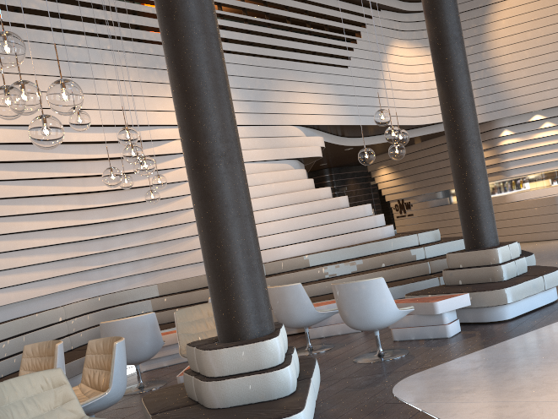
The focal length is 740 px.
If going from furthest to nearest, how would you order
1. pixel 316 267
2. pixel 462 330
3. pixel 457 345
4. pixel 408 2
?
1. pixel 408 2
2. pixel 316 267
3. pixel 462 330
4. pixel 457 345

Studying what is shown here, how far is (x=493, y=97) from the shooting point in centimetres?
1579

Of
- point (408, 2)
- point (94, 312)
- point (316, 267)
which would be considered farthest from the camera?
point (408, 2)

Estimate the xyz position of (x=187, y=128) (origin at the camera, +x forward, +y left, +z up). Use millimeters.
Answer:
(4685, 571, 502)

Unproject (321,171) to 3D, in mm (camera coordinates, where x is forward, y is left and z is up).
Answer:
(21456, -1207, 1067)

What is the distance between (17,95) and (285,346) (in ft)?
7.71

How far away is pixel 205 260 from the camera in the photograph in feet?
15.5

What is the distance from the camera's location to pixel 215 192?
4.64m

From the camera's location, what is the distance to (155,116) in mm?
9374

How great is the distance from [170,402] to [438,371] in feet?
7.31

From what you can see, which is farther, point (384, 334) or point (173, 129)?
point (173, 129)

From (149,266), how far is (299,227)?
2142mm

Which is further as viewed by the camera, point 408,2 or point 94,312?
point 408,2

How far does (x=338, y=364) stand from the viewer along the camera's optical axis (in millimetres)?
6886

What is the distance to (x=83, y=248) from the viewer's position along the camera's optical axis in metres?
8.90

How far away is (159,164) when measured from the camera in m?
9.48

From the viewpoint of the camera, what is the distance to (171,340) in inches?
336

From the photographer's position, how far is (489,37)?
15.8m

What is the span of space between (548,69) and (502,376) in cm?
1146

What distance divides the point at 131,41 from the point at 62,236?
101 inches

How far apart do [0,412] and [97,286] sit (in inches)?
204

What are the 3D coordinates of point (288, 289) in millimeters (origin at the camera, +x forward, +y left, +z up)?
(7600, -95, -819)

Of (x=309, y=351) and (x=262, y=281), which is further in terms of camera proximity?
(x=309, y=351)
